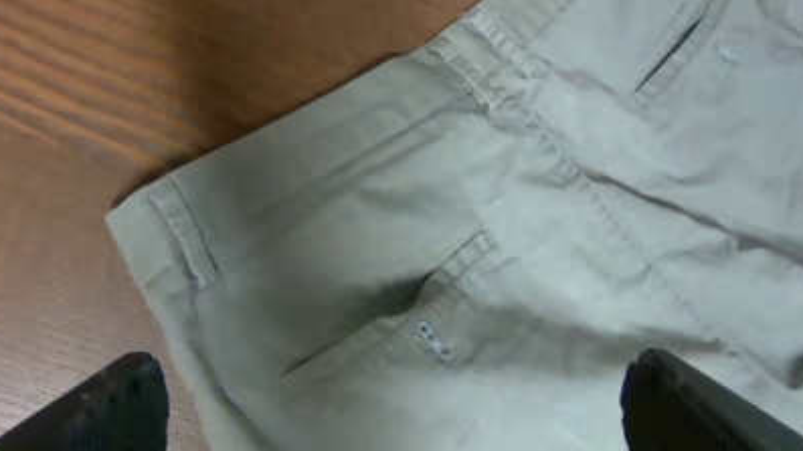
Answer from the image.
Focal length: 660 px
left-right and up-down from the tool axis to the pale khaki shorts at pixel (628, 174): 14 centimeters right; 12 centimeters down
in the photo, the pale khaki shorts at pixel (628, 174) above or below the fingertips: above
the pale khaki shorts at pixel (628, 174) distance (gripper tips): 34 centimeters
